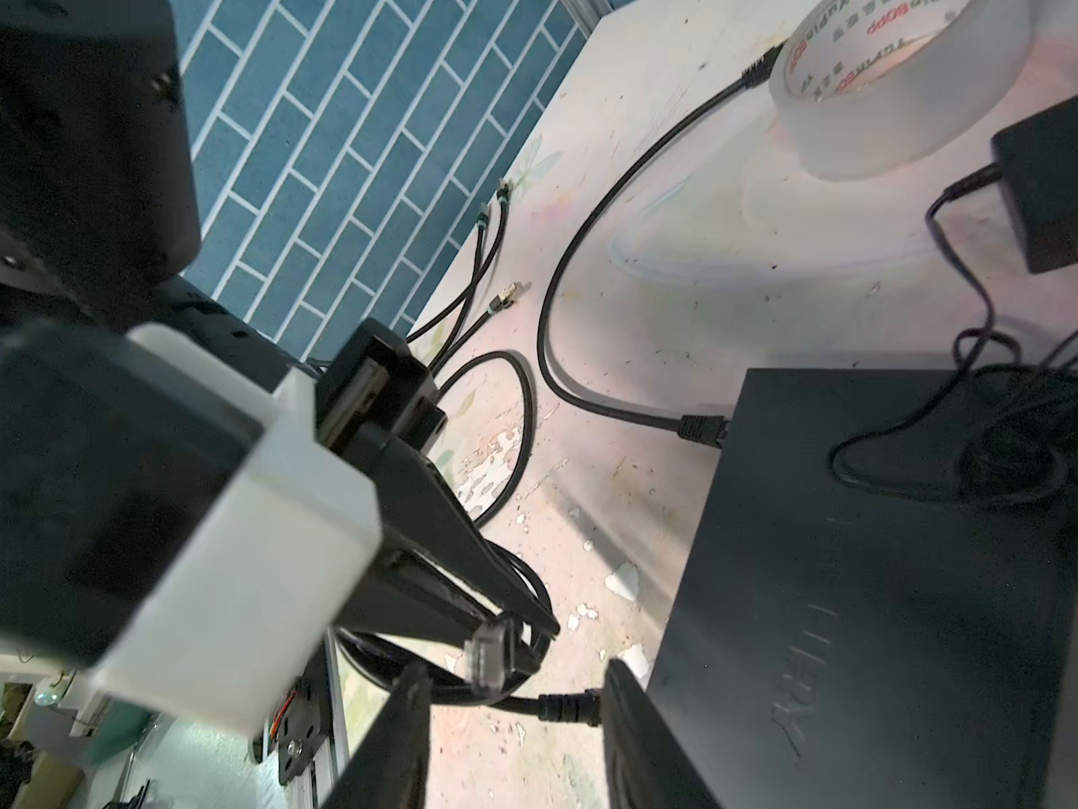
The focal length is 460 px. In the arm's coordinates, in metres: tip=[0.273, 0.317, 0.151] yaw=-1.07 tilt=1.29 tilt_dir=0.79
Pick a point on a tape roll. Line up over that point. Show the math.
Tape roll: at (889, 74)
Where the gripper would land: (735, 740)
Gap right in the picture ≈ 0.151 m
Gap up in the picture ≈ 0.208 m
Picture right, in the arm's axes = (cos(yaw), sin(yaw)) = (cos(-1.07), sin(-1.07)) = (0.480, -0.877)
Picture up, in the arm's axes = (-sin(yaw), cos(yaw)) = (0.877, 0.480)
Move = gap right * picture right + gap up * picture up = 0.151 * (0.480, -0.877) + 0.208 * (0.877, 0.480) = (0.255, -0.033) m
New position = tip + move = (0.273, 0.317) + (0.255, -0.033) = (0.528, 0.284) m
Length of the move = sqrt(0.255^2 + (-0.033)^2) = 0.257 m
Lined up already (within 0.02 m)? 0.257 >= 0.02, so no
